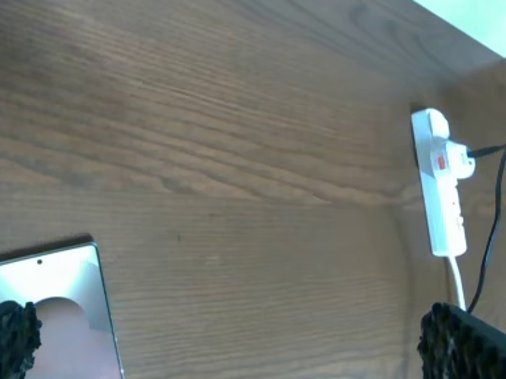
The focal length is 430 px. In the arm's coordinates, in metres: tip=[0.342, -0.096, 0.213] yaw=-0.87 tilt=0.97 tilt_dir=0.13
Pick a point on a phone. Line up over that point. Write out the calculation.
Phone: at (51, 278)
Spot straight below the gripper: (1, 313)
Gap right in the image ~ 0.024 m
Gap up in the image ~ 0.022 m
Image right, in the arm's axes = (cos(yaw), sin(yaw)) = (cos(-0.87), sin(-0.87)) = (0.645, -0.764)
Image up, in the arm's axes = (-sin(yaw), cos(yaw)) = (0.764, 0.645)
Move = gap right * image right + gap up * image up = 0.024 * (0.645, -0.764) + 0.022 * (0.764, 0.645) = (0.032, -0.004) m
New position = tip + move = (0.342, -0.096) + (0.032, -0.004) = (0.374, -0.100) m
Distance to move = sqrt(0.032**2 + (-0.004)**2) = 0.032 m
Lined up before the move (within 0.02 m)? 0.032 >= 0.02, so no
